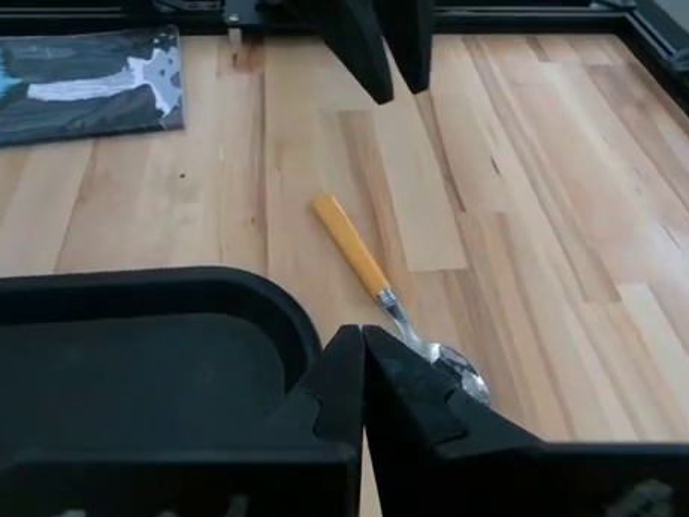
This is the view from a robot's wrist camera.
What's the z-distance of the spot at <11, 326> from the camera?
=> 27.2 cm
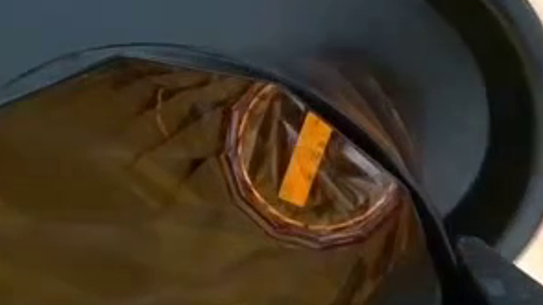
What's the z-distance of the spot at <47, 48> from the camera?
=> 21.4 cm
